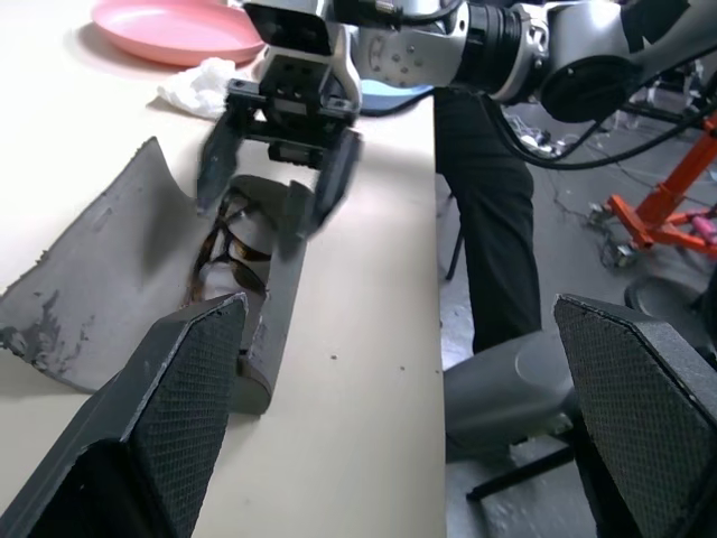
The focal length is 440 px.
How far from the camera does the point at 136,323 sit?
0.734 ft

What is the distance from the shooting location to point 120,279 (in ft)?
0.754

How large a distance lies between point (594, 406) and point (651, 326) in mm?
21

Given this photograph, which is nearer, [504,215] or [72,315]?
[72,315]

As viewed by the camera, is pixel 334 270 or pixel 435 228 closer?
pixel 334 270

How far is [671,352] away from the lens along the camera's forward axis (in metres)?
0.069

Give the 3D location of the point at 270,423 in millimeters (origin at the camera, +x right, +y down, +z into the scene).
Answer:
(-40, 70, 201)

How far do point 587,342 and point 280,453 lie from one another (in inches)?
5.73

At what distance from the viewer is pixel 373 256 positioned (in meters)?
0.303

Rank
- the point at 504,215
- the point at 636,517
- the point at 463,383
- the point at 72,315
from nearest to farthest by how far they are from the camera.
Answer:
the point at 636,517
the point at 72,315
the point at 463,383
the point at 504,215

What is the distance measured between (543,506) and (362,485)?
942 millimetres

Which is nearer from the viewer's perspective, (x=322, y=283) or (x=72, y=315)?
(x=72, y=315)

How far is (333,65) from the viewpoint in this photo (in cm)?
26.3

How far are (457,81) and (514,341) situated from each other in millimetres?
271

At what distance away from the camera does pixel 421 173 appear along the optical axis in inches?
15.97

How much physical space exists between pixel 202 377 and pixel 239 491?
12.4 cm

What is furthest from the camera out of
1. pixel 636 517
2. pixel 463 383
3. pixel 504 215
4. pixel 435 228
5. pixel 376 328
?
pixel 504 215

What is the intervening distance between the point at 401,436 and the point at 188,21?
60.6 cm

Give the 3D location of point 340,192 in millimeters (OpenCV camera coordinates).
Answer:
(-10, -42, 236)

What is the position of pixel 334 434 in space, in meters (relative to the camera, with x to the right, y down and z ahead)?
(-0.011, 0.075, 0.203)

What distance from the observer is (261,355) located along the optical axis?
191mm

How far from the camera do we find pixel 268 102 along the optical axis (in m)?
0.260

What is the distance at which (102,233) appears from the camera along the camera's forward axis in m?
0.219
